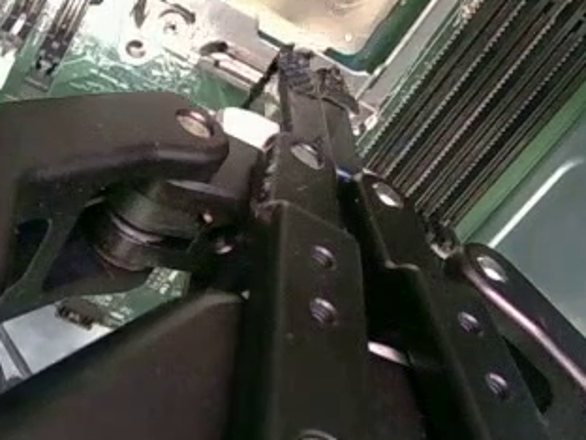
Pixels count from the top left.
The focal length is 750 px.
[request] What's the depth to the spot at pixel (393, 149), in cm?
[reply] I'd estimate 21.5 cm.
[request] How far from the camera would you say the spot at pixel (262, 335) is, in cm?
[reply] Around 7.8 cm.
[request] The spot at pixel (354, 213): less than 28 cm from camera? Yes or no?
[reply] Yes
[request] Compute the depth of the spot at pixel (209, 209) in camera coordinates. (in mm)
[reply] About 112 mm.
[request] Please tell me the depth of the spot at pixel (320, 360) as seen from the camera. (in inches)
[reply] Roughly 3.0 in from the viewpoint.
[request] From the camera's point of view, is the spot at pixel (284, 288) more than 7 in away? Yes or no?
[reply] No
